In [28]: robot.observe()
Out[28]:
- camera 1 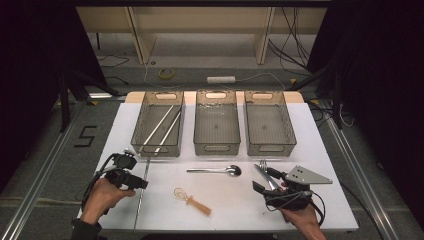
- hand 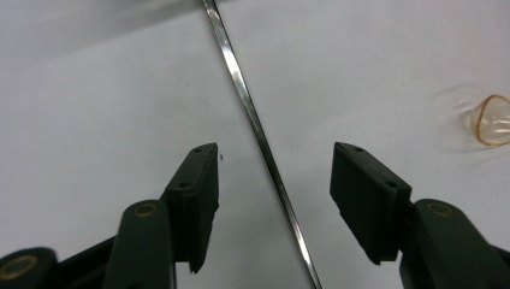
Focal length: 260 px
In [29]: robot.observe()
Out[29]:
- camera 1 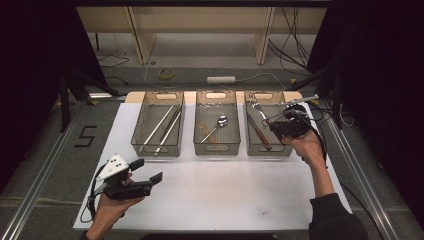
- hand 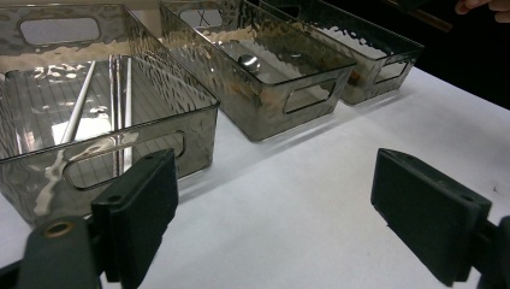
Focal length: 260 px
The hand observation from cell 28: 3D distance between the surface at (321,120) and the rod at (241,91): 4.7cm
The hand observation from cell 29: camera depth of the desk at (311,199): 25.5cm
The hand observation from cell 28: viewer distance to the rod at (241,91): 14.0cm
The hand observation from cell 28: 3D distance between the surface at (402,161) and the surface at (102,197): 16.5cm
